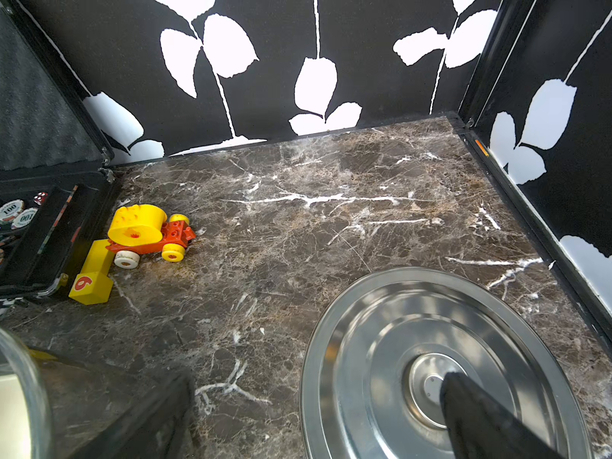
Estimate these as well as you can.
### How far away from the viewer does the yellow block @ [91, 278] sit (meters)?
I'd say 0.331 m.

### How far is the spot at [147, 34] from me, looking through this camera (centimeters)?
Approximately 37.7 cm.

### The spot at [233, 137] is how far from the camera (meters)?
It's roughly 0.517 m from the lens.

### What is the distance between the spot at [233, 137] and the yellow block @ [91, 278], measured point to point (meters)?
0.320 m or so.

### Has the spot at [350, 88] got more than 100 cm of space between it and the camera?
Nope.

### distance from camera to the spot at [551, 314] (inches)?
It's roughly 11.1 in from the lens.

